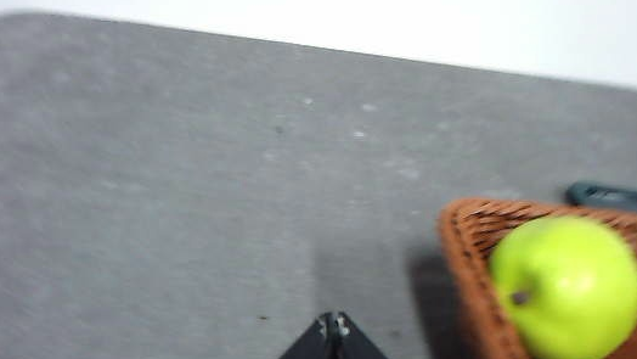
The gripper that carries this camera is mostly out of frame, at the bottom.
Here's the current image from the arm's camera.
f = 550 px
- end effector lateral offset to the green apple: right by 4.0 inches
- the green apple depth value: 9.6 inches
